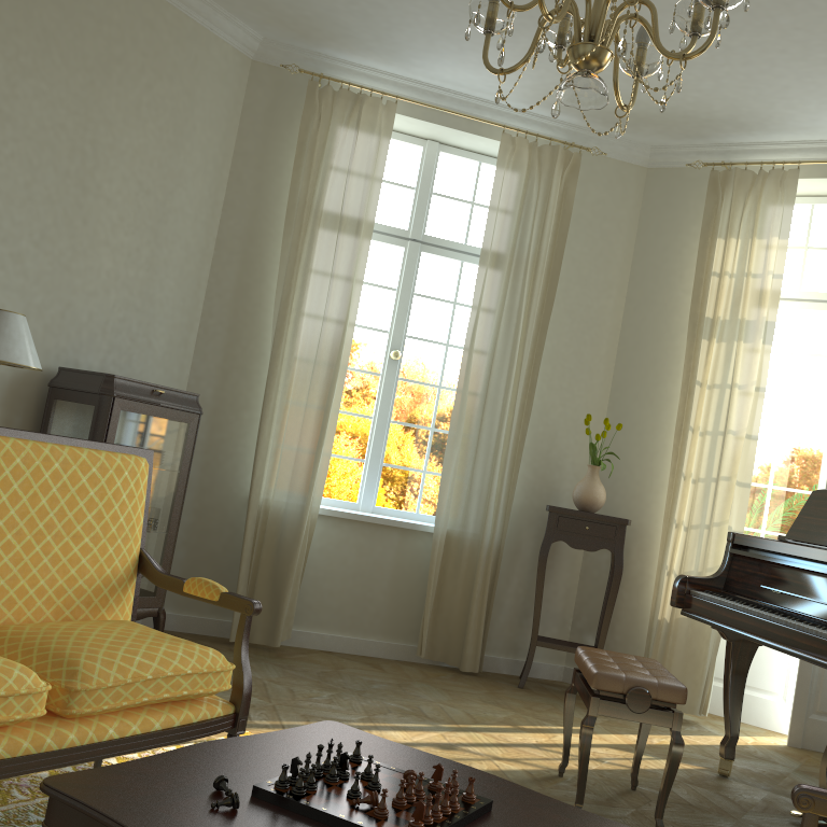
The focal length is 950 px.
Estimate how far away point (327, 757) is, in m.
1.999
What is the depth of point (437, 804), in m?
1.839
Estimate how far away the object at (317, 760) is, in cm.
197.8
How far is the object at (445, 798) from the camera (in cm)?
189.0
